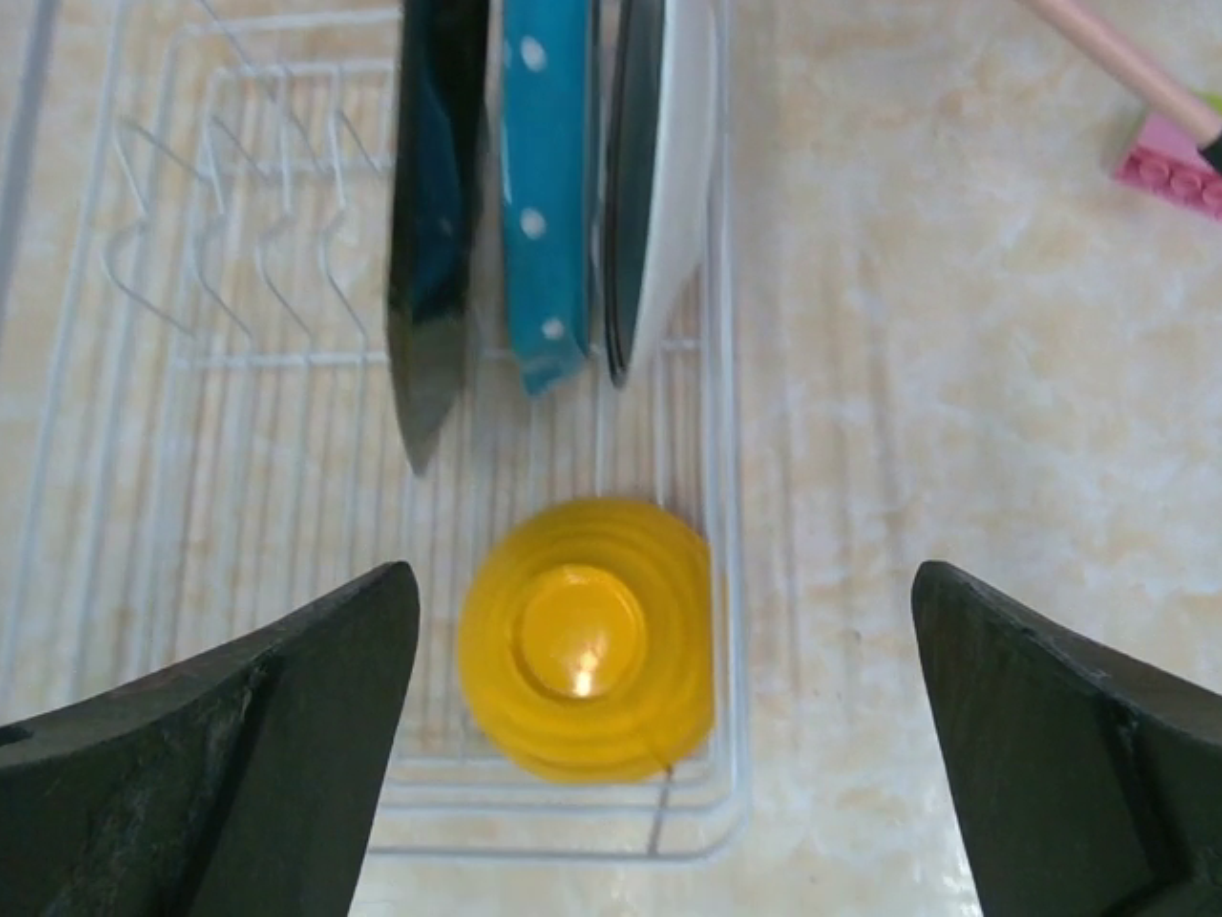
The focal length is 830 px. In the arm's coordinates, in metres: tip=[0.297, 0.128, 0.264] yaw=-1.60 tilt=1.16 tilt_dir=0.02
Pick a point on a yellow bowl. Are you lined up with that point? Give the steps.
Yellow bowl: at (583, 629)
Spot straight below the gripper: (726, 657)
Error right in the picture ≈ -0.052 m
Error up in the picture ≈ 0.006 m
Picture right, in the arm's axes = (cos(yaw), sin(yaw)) = (cos(-1.60), sin(-1.60)) = (-0.029, -1.000)
Picture up, in the arm's axes = (-sin(yaw), cos(yaw)) = (1.000, -0.029)
Move = error right × picture right + error up × picture up = -0.052 × (-0.029, -1.000) + 0.006 × (1.000, -0.029) = (0.008, 0.052) m
Target = tip + move = (0.297, 0.128) + (0.008, 0.052) = (0.305, 0.180) m
Length of the move = √(0.008² + 0.052²) = 0.053 m
Lined up (within 0.02 m)? 0.053 ≥ 0.02, so no
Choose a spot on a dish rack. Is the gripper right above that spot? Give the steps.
Dish rack: at (184, 486)
Spot straight below the gripper: (726, 657)
Error right in the picture ≈ -0.282 m
Error up in the picture ≈ 0.087 m
Picture right, in the arm's axes = (cos(yaw), sin(yaw)) = (cos(-1.60), sin(-1.60)) = (-0.029, -1.000)
Picture up, in the arm's axes = (-sin(yaw), cos(yaw)) = (1.000, -0.029)
Move = error right × picture right + error up × picture up = -0.282 × (-0.029, -1.000) + 0.087 × (1.000, -0.029) = (0.095, 0.279) m
Target = tip + move = (0.297, 0.128) + (0.095, 0.279) = (0.392, 0.407) m
Length of the move = √(0.095² + 0.279²) = 0.295 m
Lined up (within 0.02 m)? 0.295 ≥ 0.02, so no
